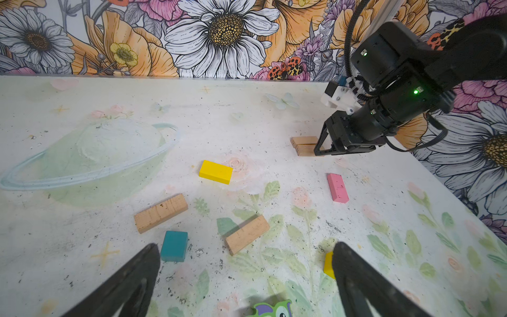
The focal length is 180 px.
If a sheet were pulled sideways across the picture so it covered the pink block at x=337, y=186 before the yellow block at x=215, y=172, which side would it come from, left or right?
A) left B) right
B)
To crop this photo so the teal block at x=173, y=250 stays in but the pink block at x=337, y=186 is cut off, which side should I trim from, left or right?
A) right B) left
A)
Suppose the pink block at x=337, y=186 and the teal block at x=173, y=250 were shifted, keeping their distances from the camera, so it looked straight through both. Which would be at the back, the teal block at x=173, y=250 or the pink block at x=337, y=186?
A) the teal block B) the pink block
B)
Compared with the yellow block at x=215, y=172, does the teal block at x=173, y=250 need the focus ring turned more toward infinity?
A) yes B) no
B)
